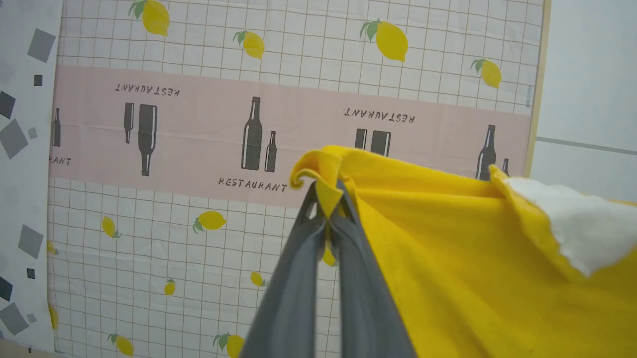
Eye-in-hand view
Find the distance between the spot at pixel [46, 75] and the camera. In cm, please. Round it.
61 cm
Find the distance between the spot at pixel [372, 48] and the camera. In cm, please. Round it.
60 cm
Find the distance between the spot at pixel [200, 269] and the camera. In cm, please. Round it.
65 cm
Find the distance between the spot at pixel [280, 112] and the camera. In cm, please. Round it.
62 cm
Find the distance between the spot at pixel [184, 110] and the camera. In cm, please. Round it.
62 cm
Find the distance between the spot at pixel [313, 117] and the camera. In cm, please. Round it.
62 cm
